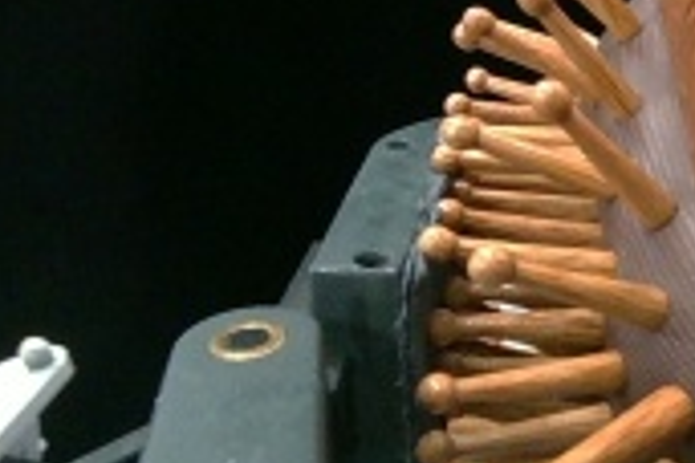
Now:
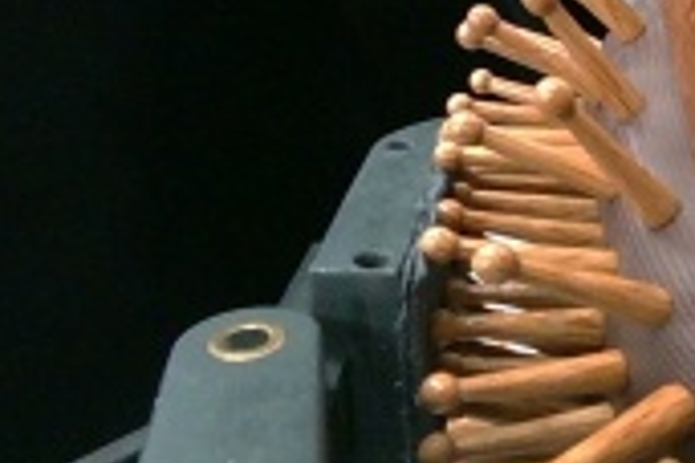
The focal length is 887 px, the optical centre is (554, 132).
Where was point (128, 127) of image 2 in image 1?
[339, 1]
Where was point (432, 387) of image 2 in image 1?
moved
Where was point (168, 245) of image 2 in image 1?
[368, 120]
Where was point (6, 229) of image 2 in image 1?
[226, 87]
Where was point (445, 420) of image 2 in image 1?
moved
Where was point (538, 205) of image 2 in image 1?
moved
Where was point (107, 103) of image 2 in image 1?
out of view
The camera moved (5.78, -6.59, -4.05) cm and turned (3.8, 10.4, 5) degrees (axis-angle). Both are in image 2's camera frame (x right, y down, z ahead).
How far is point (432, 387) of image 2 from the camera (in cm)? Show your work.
Same point in image 1: it moved, so can't triangulate
Estimated depth ≈ 8.1 cm
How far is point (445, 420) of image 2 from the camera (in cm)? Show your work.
Same point in image 1: it moved, so can't triangulate
Estimated depth ≈ 8.3 cm
